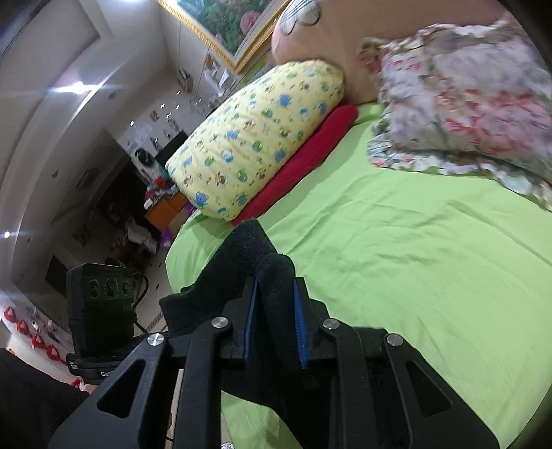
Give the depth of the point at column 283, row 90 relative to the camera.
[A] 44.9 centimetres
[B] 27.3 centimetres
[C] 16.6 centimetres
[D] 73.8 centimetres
[A]
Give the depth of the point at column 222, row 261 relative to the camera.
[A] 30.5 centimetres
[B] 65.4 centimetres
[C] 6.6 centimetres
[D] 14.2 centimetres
[D]
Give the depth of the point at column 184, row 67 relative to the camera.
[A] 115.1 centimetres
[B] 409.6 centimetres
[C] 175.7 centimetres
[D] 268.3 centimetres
[C]
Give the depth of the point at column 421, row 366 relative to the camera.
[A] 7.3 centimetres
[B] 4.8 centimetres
[B]
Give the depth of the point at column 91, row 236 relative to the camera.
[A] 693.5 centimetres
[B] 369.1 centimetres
[B]
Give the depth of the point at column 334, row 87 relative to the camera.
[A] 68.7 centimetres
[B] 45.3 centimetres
[B]
